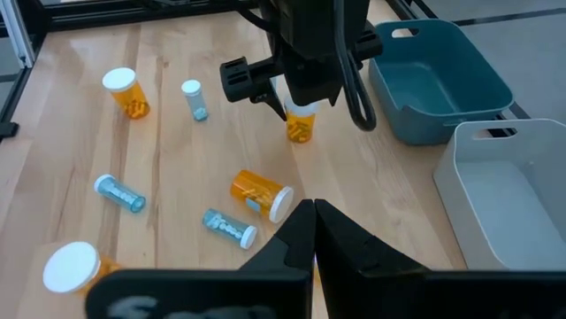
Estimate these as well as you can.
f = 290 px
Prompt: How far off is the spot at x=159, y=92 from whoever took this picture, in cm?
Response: Somewhere near 47.9 centimeters.

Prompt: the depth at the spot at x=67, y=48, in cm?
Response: The spot at x=67, y=48 sits about 54.8 centimeters away.

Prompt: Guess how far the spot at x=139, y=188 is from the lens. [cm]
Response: 37.9 centimeters, roughly.

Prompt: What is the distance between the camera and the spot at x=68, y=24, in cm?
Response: I'd say 57.4 centimeters.

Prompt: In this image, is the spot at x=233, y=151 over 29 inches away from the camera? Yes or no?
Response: No

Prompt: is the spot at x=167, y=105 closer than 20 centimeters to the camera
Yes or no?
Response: No

